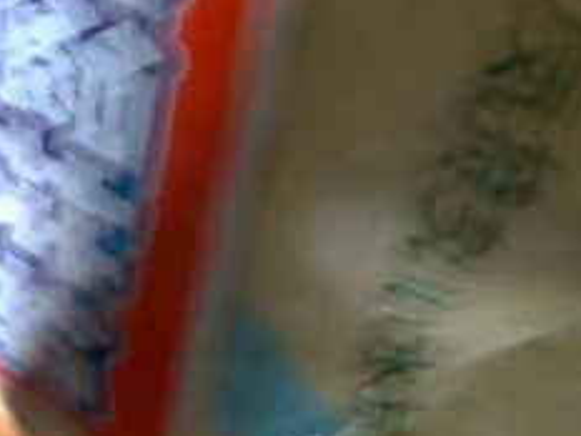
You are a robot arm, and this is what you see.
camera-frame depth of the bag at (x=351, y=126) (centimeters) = 6.7
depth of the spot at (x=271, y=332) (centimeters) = 7.4
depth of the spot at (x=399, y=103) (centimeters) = 6.6
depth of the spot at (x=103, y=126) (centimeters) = 7.1
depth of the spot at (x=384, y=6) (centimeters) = 6.4
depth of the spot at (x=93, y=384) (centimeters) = 8.1
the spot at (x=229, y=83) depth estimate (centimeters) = 6.6
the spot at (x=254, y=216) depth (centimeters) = 7.0
